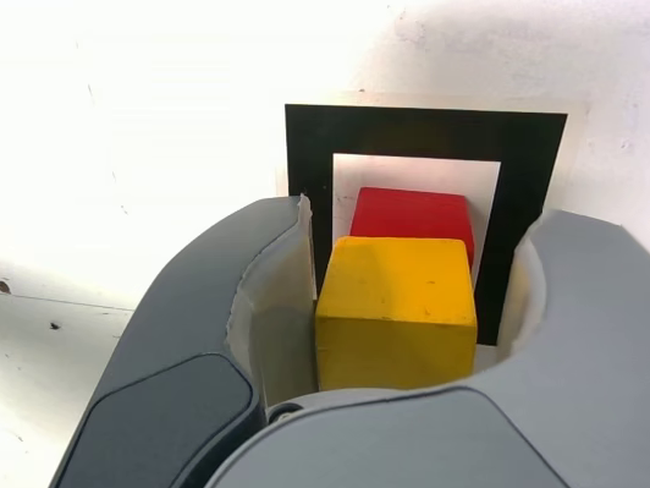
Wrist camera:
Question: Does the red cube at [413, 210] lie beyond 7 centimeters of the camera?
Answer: Yes

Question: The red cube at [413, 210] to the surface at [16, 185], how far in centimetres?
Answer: About 18.0 centimeters.

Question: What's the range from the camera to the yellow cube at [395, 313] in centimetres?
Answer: About 12.0 centimeters.

